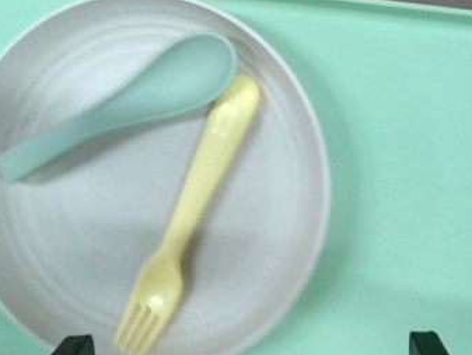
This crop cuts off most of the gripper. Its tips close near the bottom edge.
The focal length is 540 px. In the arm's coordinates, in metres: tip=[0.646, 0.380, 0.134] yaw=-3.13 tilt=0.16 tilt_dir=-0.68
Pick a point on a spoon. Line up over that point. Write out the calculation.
Spoon: at (193, 68)
Where the gripper would land: (295, 254)
Offset right in the image ~ -0.051 m
Offset up in the image ~ 0.100 m
Image right, in the arm's axes = (cos(yaw), sin(yaw)) = (cos(-3.13), sin(-3.13)) = (-1.000, -0.012)
Image up, in the arm's axes = (-sin(yaw), cos(yaw)) = (0.012, -1.000)
Move = offset right * image right + offset up * image up = -0.051 * (-1.000, -0.012) + 0.100 * (0.012, -1.000) = (0.052, -0.099) m
Target = tip + move = (0.646, 0.380) + (0.052, -0.099) = (0.698, 0.281) m
Length of the move = sqrt(0.052**2 + (-0.099)**2) = 0.112 m
Already lined up (within 0.02 m)? 0.112 >= 0.02, so no
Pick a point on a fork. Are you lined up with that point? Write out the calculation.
Fork: at (156, 295)
Where the gripper would land: (295, 254)
Offset right in the image ~ -0.077 m
Offset up in the image ~ -0.023 m
Image right, in the arm's axes = (cos(yaw), sin(yaw)) = (cos(-3.13), sin(-3.13)) = (-1.000, -0.012)
Image up, in the arm's axes = (-sin(yaw), cos(yaw)) = (0.012, -1.000)
Move = offset right * image right + offset up * image up = -0.077 * (-1.000, -0.012) + (-0.023) * (0.012, -1.000) = (0.077, 0.024) m
Target = tip + move = (0.646, 0.380) + (0.077, 0.024) = (0.723, 0.404) m
Length of the move = sqrt(0.077**2 + 0.024**2) = 0.081 m
Lined up (within 0.02 m)? 0.081 >= 0.02, so no
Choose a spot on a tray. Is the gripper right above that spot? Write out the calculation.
Tray: at (443, 105)
Where the gripper would land: (295, 254)
Offset right in the image ~ 0.079 m
Offset up in the image ~ 0.078 m
Image right, in the arm's axes = (cos(yaw), sin(yaw)) = (cos(-3.13), sin(-3.13)) = (-1.000, -0.012)
Image up, in the arm's axes = (-sin(yaw), cos(yaw)) = (0.012, -1.000)
Move = offset right * image right + offset up * image up = 0.079 * (-1.000, -0.012) + 0.078 * (0.012, -1.000) = (-0.078, -0.079) m
Target = tip + move = (0.646, 0.380) + (-0.078, -0.079) = (0.568, 0.301) m
Length of the move = sqrt((-0.078)**2 + (-0.079)**2) = 0.111 m
Lined up (within 0.02 m)? 0.111 >= 0.02, so no
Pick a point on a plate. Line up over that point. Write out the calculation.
Plate: at (59, 242)
Where the gripper would land: (295, 254)
Offset right in the image ~ -0.135 m
Offset up in the image ~ 0.005 m
Image right, in the arm's axes = (cos(yaw), sin(yaw)) = (cos(-3.13), sin(-3.13)) = (-1.000, -0.012)
Image up, in the arm's axes = (-sin(yaw), cos(yaw)) = (0.012, -1.000)
Move = offset right * image right + offset up * image up = -0.135 * (-1.000, -0.012) + 0.005 * (0.012, -1.000) = (0.135, -0.003) m
Target = tip + move = (0.646, 0.380) + (0.135, -0.003) = (0.781, 0.377) m
Length of the move = sqrt(0.135**2 + (-0.003)**2) = 0.135 m
Already lined up (within 0.02 m)? 0.135 >= 0.02, so no
